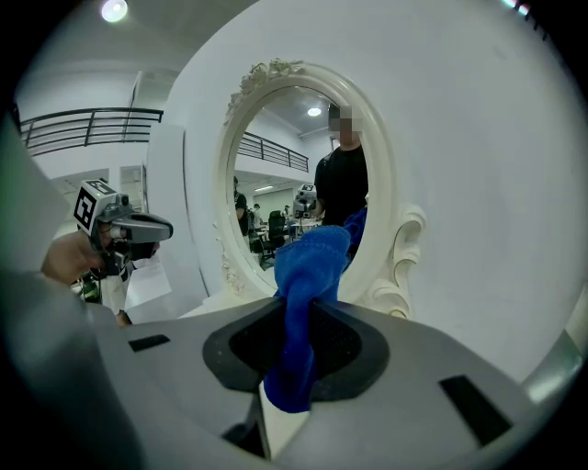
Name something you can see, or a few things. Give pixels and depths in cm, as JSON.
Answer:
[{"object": "cloth", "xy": [309, 266], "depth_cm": 10.1}]

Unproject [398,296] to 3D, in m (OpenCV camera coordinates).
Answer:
(0.182, 0.112, 0.201)

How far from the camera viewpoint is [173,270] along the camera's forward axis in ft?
2.47

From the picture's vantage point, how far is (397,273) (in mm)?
198

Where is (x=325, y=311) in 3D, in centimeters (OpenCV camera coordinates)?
(1.9, 5.1, 8.2)

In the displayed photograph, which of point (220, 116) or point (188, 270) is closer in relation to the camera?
point (220, 116)

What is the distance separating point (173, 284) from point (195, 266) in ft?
0.67

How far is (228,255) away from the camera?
0.49 meters

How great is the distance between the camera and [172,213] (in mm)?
745

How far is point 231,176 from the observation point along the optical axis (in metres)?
0.46

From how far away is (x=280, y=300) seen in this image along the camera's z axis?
0.10 m

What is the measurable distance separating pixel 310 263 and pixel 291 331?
0.06m

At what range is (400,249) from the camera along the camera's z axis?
187mm

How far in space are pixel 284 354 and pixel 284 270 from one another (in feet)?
0.24

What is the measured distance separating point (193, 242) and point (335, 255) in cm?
109.1

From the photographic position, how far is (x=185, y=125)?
27.74 inches

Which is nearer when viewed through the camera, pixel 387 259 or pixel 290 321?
pixel 290 321

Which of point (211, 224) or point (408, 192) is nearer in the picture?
point (408, 192)
